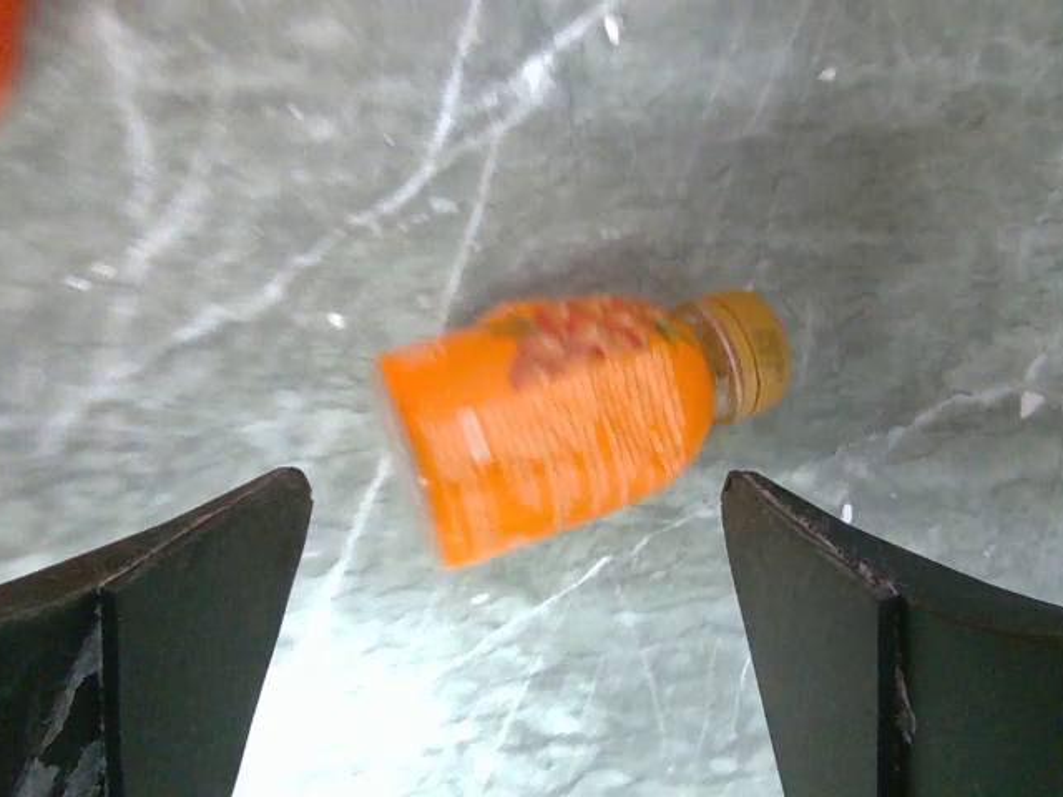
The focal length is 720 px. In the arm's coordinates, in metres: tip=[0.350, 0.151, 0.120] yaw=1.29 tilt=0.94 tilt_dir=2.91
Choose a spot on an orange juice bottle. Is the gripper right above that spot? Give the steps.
Orange juice bottle: at (557, 405)
Going straight down, the gripper lands at: (527, 479)
Gap right in the picture: about 0.007 m
Gap up in the picture: about 0.018 m
Picture right, in the arm's axes = (cos(yaw), sin(yaw)) = (cos(1.29), sin(1.29)) = (0.277, 0.961)
Picture up, in the arm's axes = (-sin(yaw), cos(yaw)) = (-0.961, 0.277)
Move = gap right * picture right + gap up * picture up = 0.007 * (0.277, 0.961) + 0.018 * (-0.961, 0.277) = (-0.015, 0.012) m
Target = tip + move = (0.350, 0.151) + (-0.015, 0.012) = (0.335, 0.163) m
Distance to move = sqrt((-0.015)^2 + 0.012^2) = 0.019 m
Lined up (within 0.02 m)? 0.019 < 0.02, so yes
